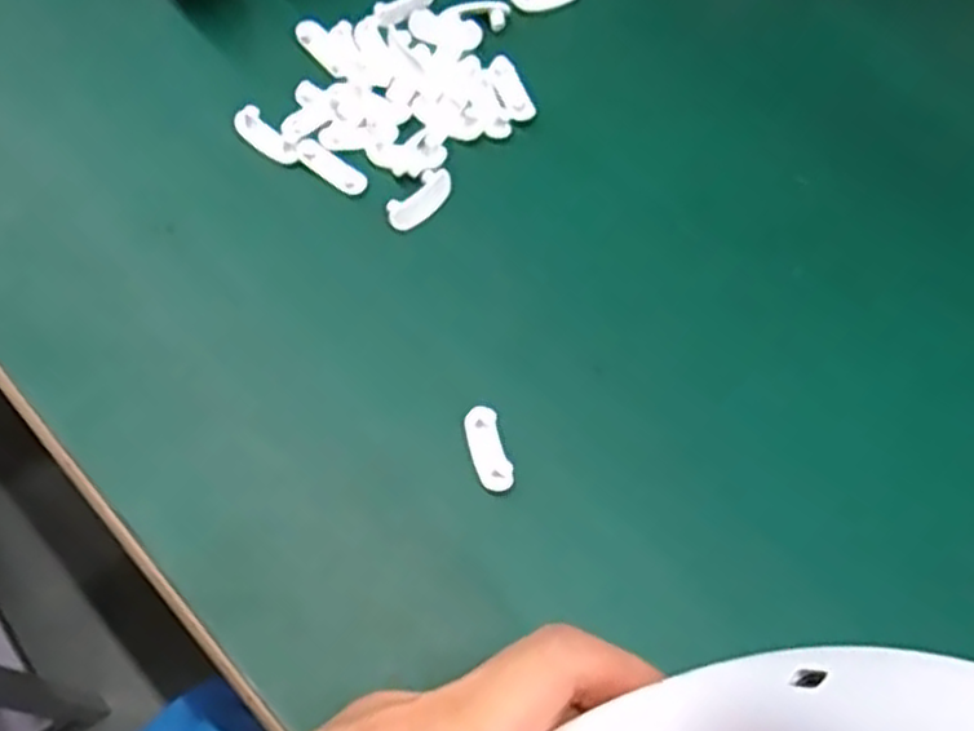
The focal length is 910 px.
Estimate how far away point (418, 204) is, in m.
0.312
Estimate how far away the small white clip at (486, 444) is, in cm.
28.3
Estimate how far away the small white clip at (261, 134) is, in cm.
32.2
